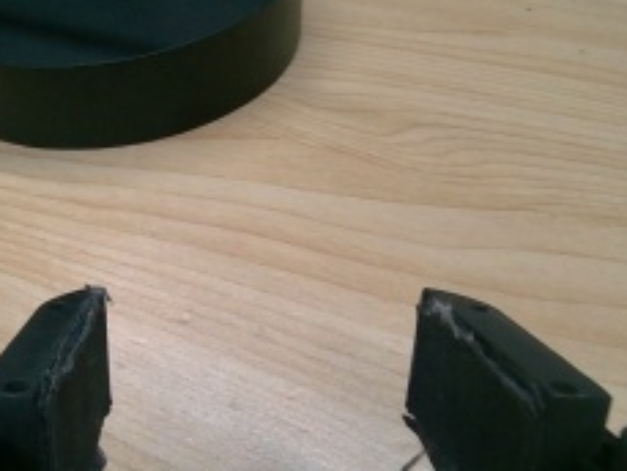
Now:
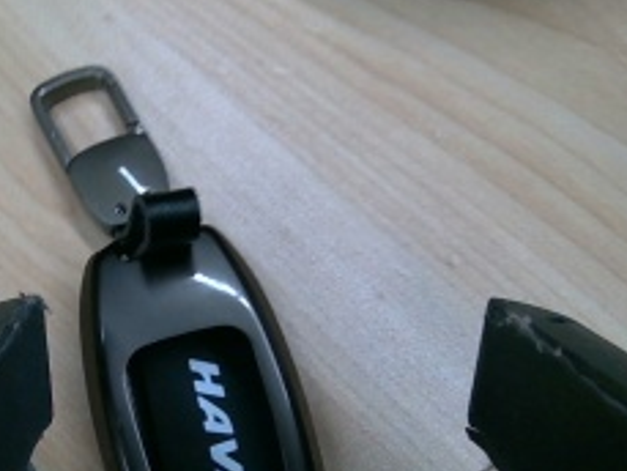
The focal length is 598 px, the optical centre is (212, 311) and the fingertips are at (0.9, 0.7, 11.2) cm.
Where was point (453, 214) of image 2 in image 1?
[179, 284]
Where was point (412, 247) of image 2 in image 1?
[144, 319]
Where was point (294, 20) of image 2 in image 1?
[24, 192]
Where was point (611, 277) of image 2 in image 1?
[339, 288]
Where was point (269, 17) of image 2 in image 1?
[3, 196]
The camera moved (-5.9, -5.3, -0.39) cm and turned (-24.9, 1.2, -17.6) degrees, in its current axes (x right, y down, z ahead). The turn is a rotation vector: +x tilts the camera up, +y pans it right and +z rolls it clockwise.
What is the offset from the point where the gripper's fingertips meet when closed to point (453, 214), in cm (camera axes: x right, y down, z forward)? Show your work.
Match in image 1: (179, 284)
Lens distortion: small
Without the rotation = (179, 284) rotated by (24.9, -1.2, 17.6) degrees = (216, -8)
Parallax in x = 216 - 453 = -237 px
Pixels from centre = 216 - 212 = 4 px
Depth = (focal length × move right - pixels from centre × move ahead) / parallax = (598 × (-5.9) - 4 × (-0.39)) / (-237) = (-3528.2 - (-1.56)) / (-237) = -3526.64 / (-237) = 14.9 cm
Right of the camera = (x - centre x) × depth / focal length = (453 - 212) × 14.9 / 598 = 6.0 cm
Down from the camera = (y - centre y) × depth / focal length = (214 - 311) × 14.9 / 598 = -2.4 cm
From the fingertips = (right, down, depth) - fingertips = (6.0, -2.4, 14.9) - (0.9, 0.7, 11.2) = (5.1, -3.1, 3.7) cm
Between the fingers? no
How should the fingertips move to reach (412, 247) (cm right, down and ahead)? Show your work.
Match in image 1: (144, 319)
Lens distortion: small
Without the rotation = (144, 319) rotated by (24.9, -1.2, 17.6) degrees = (168, 21)
Parallax in x = 168 - 412 = -244 px
Pixels from centre = 168 - 212 = -44 px
Depth = (focal length × move right - pixels from centre × move ahead) / parallax = (598 × (-5.9) - (-44) × (-0.39)) / (-244) = (-3528.2 - 17.16) / (-244) = -3545.36 / (-244) = 14.5 cm
Right of the camera = (x - centre x) × depth / focal length = (412 - 212) × 14.5 / 598 = 4.8 cm
Down from the camera = (y - centre y) × depth / focal length = (247 - 311) × 14.5 / 598 = -1.6 cm
From the fingertips = (right, down, depth) - fingertips = (4.8, -1.6, 14.5) - (0.9, 0.7, 11.2) = (3.9, -2.3, 3.3) cm
Between the fingers? no
